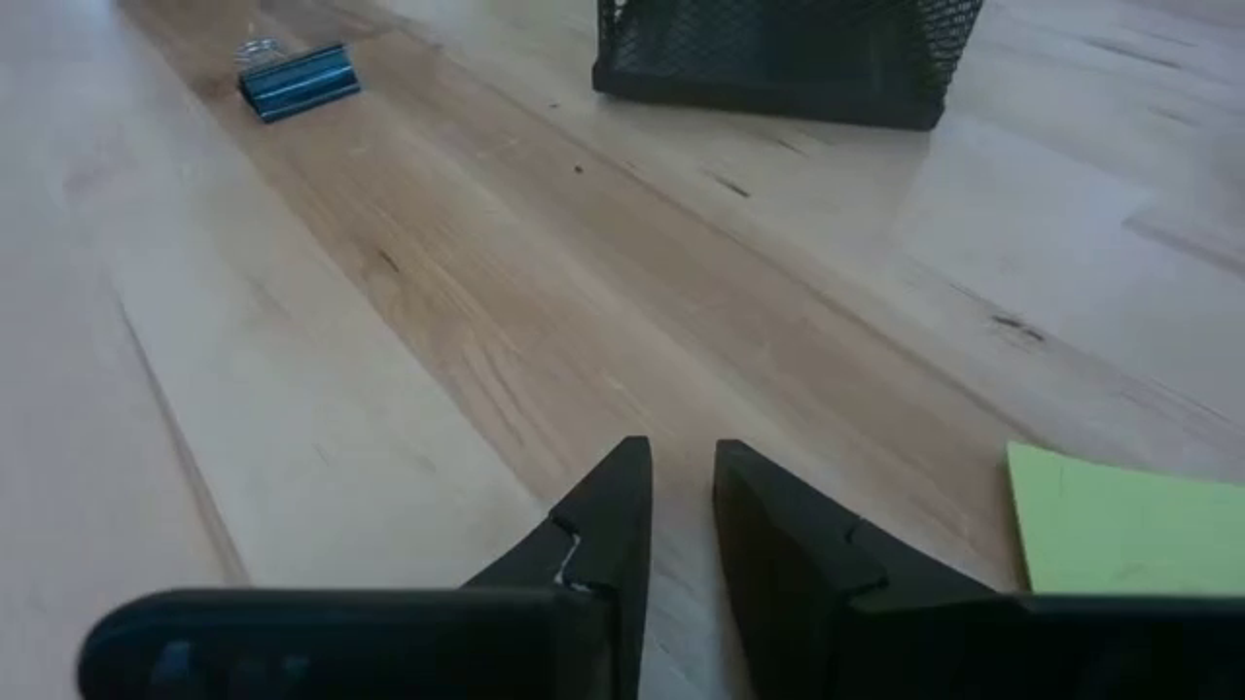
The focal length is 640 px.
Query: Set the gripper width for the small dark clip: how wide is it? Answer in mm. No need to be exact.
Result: 16
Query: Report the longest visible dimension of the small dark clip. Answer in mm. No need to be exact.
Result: 33
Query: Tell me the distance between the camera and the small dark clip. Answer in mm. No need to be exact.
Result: 198
